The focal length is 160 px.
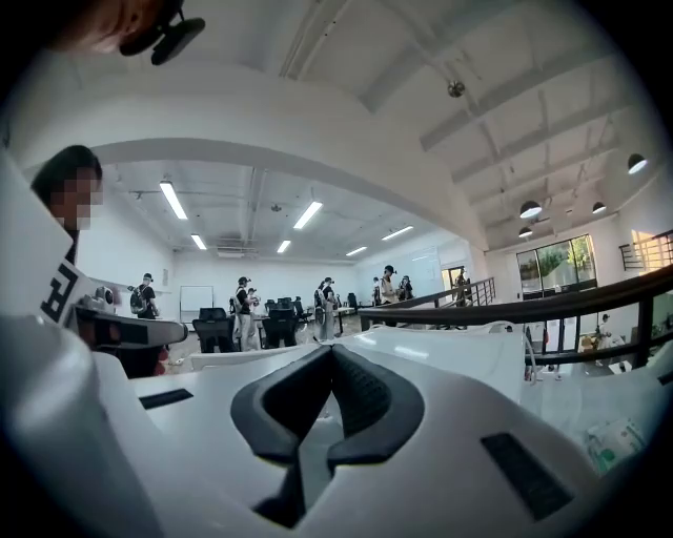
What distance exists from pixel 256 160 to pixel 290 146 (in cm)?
28.5

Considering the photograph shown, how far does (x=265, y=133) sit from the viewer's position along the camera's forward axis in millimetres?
937

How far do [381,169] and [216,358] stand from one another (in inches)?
78.23

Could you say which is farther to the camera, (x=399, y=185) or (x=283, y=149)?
(x=399, y=185)

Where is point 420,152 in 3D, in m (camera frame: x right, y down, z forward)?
(1.640, -2.157, 2.436)

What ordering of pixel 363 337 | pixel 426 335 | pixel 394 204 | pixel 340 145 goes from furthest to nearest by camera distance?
pixel 394 204, pixel 340 145, pixel 363 337, pixel 426 335

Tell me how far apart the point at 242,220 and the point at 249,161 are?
3.956 metres

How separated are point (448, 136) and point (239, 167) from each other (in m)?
3.901

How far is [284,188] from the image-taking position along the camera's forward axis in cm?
347.9

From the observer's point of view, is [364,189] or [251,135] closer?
[251,135]

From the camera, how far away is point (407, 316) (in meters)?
0.864

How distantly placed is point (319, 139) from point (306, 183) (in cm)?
242.3

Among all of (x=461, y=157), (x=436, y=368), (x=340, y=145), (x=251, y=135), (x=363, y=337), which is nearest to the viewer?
(x=436, y=368)

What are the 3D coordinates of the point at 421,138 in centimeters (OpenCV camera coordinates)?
(164.8, -242.0, 230.2)

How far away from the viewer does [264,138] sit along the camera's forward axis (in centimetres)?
92.8

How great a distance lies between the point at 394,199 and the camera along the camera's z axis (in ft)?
5.706

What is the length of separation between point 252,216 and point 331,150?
3.916 metres

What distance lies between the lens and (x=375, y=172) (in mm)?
1500

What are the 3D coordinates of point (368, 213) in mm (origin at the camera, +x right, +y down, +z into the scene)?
(1167, -1760, 5157)

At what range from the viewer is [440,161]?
2.757 metres

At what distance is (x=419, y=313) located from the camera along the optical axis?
80.4 cm

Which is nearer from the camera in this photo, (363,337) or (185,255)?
(363,337)

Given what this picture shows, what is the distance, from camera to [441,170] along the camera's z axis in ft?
9.830
